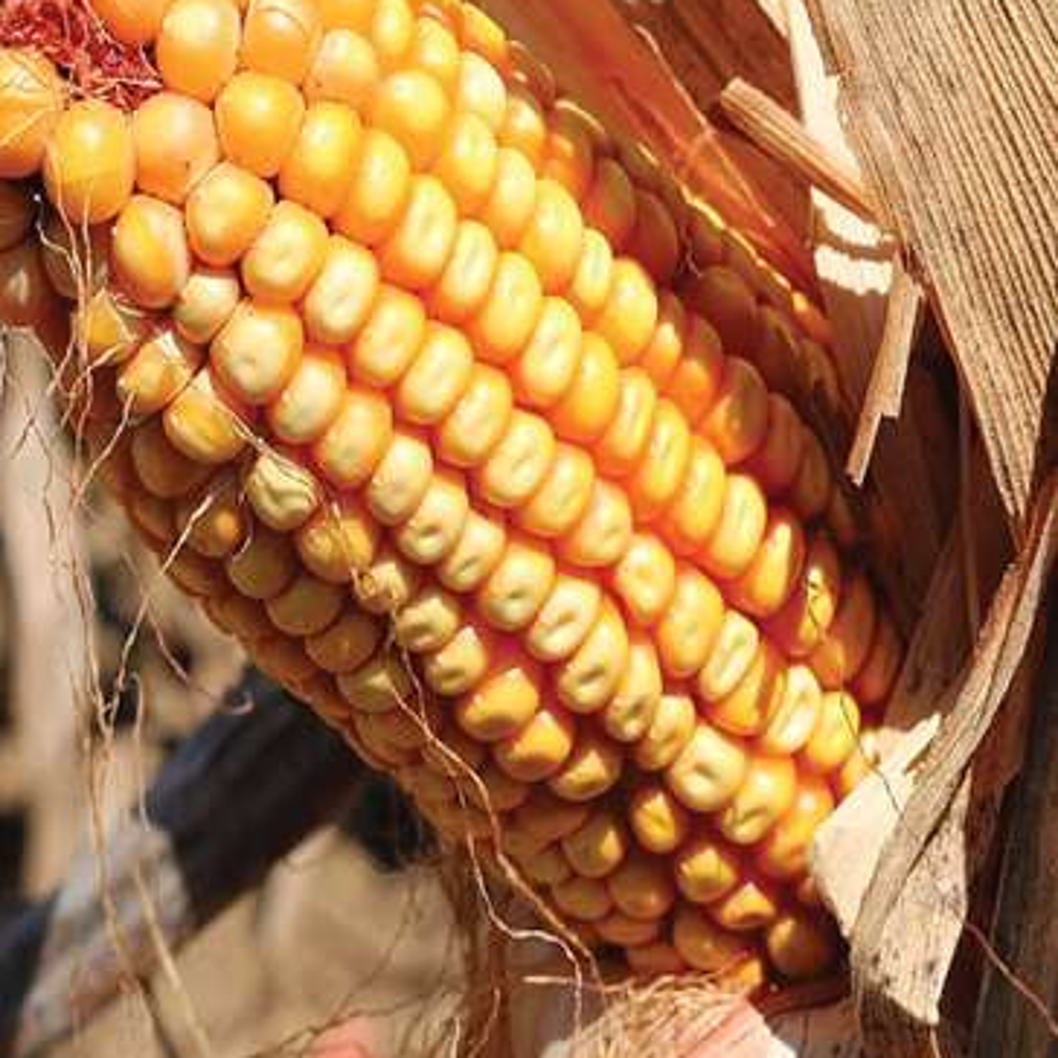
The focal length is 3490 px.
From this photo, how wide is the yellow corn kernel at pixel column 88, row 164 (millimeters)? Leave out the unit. 7
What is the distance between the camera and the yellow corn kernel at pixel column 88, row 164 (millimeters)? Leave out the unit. 281
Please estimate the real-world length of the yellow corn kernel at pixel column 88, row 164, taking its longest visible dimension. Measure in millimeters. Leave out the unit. 10
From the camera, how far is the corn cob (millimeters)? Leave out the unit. 294
